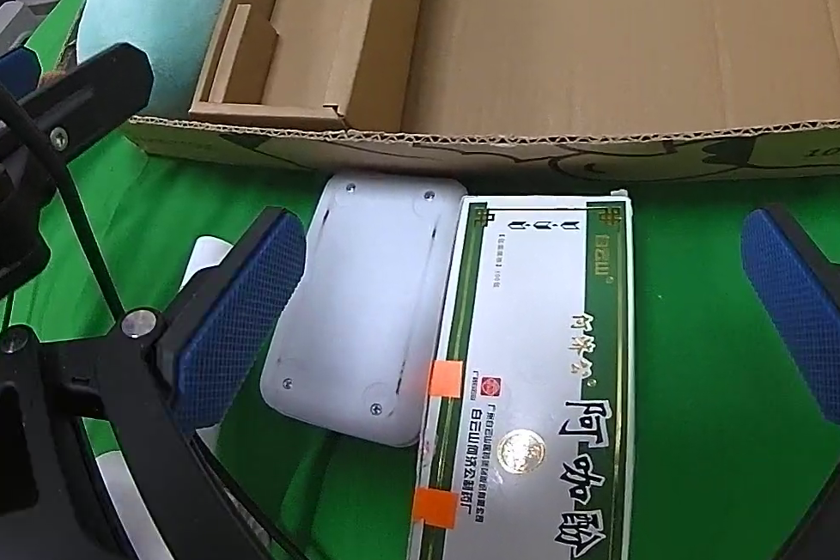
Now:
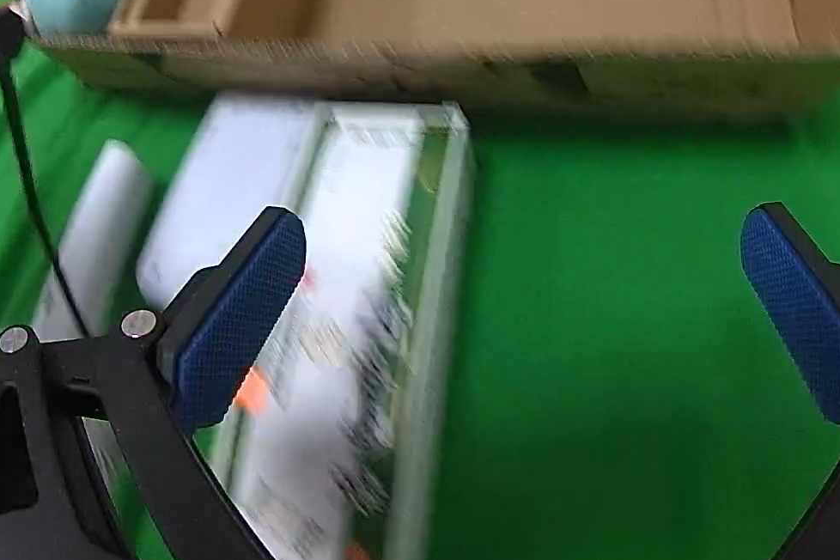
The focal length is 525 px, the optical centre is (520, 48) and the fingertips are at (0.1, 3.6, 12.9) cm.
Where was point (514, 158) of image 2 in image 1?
[661, 227]
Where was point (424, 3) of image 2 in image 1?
[544, 63]
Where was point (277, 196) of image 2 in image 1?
[428, 294]
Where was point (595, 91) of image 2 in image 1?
[754, 159]
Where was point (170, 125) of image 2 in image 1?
[260, 203]
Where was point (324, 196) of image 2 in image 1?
[487, 289]
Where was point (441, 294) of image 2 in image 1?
[632, 381]
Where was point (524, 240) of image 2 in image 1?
[681, 309]
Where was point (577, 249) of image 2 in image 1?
[732, 312]
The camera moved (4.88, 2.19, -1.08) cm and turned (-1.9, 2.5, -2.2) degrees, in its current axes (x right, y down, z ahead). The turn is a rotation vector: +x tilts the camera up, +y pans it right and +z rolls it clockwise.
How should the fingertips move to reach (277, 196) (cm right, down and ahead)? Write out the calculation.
Same point in image 1: (428, 294)
Lens distortion: too large to triangulate
Depth by eye ≈ 17.6 cm
Right of the camera ≈ -9.1 cm
Down from the camera ≈ 5.5 cm
From the fingertips = (right, down, depth) - fingertips = (-9.1, 5.5, 17.6) - (0.1, 3.6, 12.9) = (-9.2, 1.9, 4.7) cm
If I closed now, would that point be between the fingertips? no
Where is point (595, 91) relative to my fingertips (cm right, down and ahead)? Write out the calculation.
Same point in image 1: (754, 159)
Lens distortion: too large to triangulate
Depth by eye ≈ 19.1 cm
Right of the camera = (x - centre x) · depth / focal length = (595 - 520) · 19.1 / 525 = 2.7 cm
Down from the camera = (y - centre y) · depth / focal length = (91 - 48) · 19.1 / 525 = 1.6 cm
From the fingertips = (right, down, depth) - fingertips = (2.7, 1.6, 19.1) - (0.1, 3.6, 12.9) = (2.6, -2.0, 6.2) cm
If I closed now, would that point be between the fingertips? no
